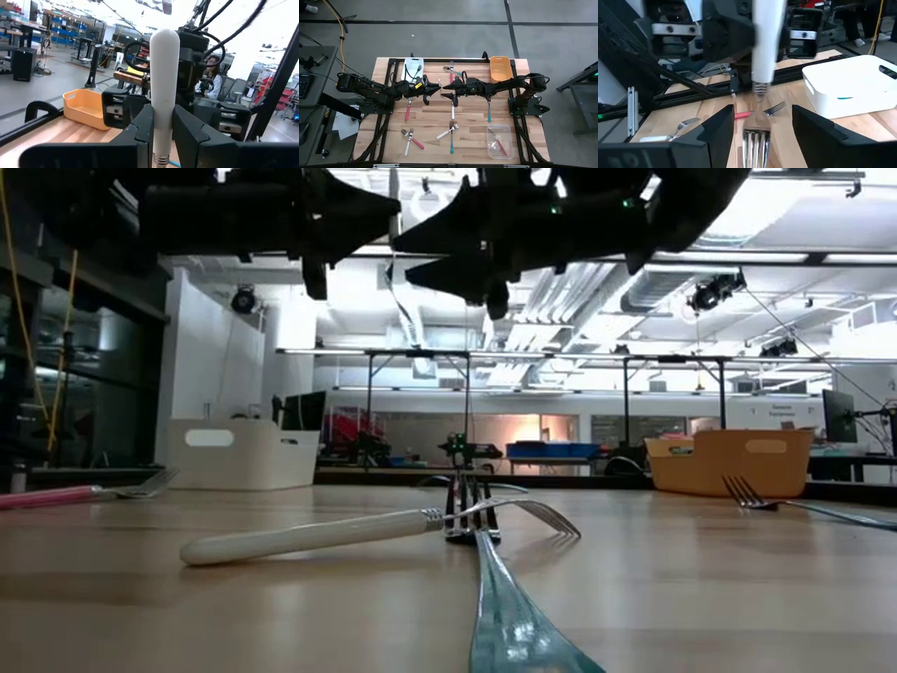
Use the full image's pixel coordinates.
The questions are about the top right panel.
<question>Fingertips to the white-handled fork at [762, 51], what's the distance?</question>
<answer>Approximately 4.2 centimetres</answer>
